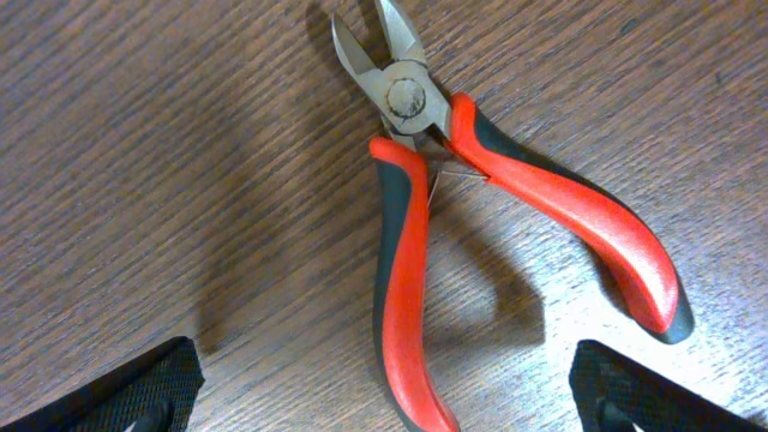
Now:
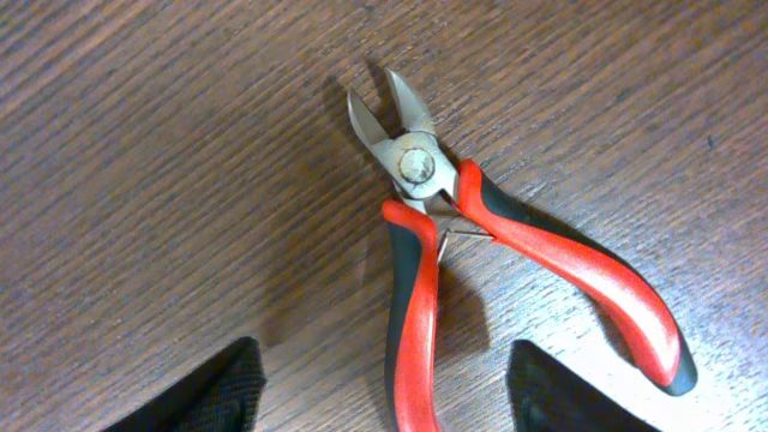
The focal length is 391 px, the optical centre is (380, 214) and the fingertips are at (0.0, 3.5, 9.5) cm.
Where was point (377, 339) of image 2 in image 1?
[365, 288]
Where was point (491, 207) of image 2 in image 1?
[486, 142]
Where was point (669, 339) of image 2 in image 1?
[667, 284]
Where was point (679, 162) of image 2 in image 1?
[685, 101]
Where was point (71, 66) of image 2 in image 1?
out of view
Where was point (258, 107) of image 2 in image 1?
[236, 37]
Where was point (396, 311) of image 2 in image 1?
[385, 255]
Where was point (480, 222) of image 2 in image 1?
[474, 160]
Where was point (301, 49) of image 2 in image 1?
out of view
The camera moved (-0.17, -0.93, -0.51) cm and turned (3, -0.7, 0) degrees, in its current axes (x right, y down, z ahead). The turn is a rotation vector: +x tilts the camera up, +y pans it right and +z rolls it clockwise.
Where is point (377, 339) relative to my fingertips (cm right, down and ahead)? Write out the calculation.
In image 1: (365, 288)
Lens distortion: small
Without the rotation = (365, 288) rotated by (-3, 0.7, 0) degrees = (370, 309)
Parallax in y = 309 - 339 = -30 px
Pixels from centre = 309 - 214 = 95 px
Depth = (focal length * move down - pixels from centre * move ahead) / parallax = (391 * (-0.93) - 95 * (-0.51)) / (-30) = (-363.63 - (-48.45)) / (-30) = -315.18 / (-30) = 10.5 cm
Right of the camera = (x - centre x) * depth / focal length = (377 - 380) * 10.5 / 391 = -0.1 cm
Down from the camera = (y - centre y) * depth / focal length = (339 - 214) * 10.5 / 391 = 3.4 cm
From the fingertips = (right, down, depth) - fingertips = (-0.1, 3.4, 10.5) - (0.0, 3.5, 9.5) = (-0.1, -0.1, 1.0) cm
Is that point where the fingertips would close? maybe
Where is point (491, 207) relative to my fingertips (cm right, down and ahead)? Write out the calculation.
In image 1: (486, 142)
Lens distortion: small
Without the rotation = (486, 142) rotated by (-3, 0.7, 0) degrees = (490, 163)
Parallax in y = 163 - 207 = -44 px
Pixels from centre = 163 - 214 = -51 px
Depth = (focal length * move down - pixels from centre * move ahead) / parallax = (391 * (-0.93) - (-51) * (-0.51)) / (-44) = (-363.63 - 26.01) / (-44) = -389.64 / (-44) = 8.9 cm
Right of the camera = (x - centre x) * depth / focal length = (491 - 380) * 8.9 / 391 = 2.5 cm
Down from the camera = (y - centre y) * depth / focal length = (207 - 214) * 8.9 / 391 = -0.2 cm
From the fingertips = (right, down, depth) - fingertips = (2.5, -0.2, 8.9) - (0.0, 3.5, 9.5) = (2.5, -3.7, -0.6) cm
Is that point where the fingertips would close? no
